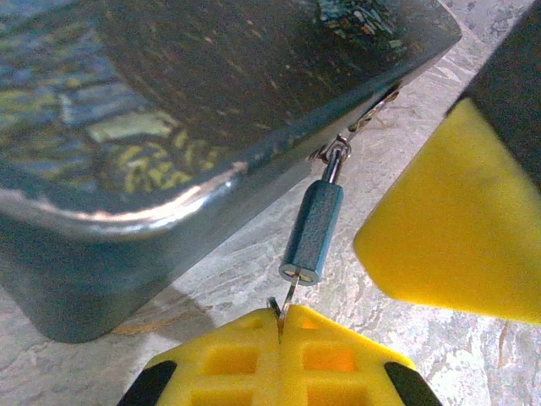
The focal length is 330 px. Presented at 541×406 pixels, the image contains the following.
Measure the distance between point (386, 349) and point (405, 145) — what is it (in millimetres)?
181

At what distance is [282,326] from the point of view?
79 mm

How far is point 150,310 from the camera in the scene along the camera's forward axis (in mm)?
96

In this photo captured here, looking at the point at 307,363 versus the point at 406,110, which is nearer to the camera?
the point at 307,363

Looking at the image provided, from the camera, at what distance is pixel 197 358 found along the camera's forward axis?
2.56 inches

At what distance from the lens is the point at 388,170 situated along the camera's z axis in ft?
0.642

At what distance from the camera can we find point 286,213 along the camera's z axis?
0.459 feet

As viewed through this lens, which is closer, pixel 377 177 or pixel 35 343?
pixel 35 343

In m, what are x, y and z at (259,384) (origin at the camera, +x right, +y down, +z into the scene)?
(-0.002, 0.031, 0.057)

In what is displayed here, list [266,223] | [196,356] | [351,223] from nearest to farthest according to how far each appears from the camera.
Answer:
[196,356] → [266,223] → [351,223]

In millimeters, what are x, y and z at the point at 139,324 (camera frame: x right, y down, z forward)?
(-37, 34, 93)

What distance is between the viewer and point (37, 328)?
0.266 ft

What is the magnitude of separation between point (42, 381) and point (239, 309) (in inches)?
2.15

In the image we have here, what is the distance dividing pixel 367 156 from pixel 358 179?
0.023 meters

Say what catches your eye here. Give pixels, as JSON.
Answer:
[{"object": "small blue-grey cylindrical padlock", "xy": [313, 231]}, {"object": "key", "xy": [289, 298]}, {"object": "blue painted box", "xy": [170, 111]}]

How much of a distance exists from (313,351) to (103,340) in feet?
0.184

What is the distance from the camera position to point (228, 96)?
56 mm

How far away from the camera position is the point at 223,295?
0.359 feet
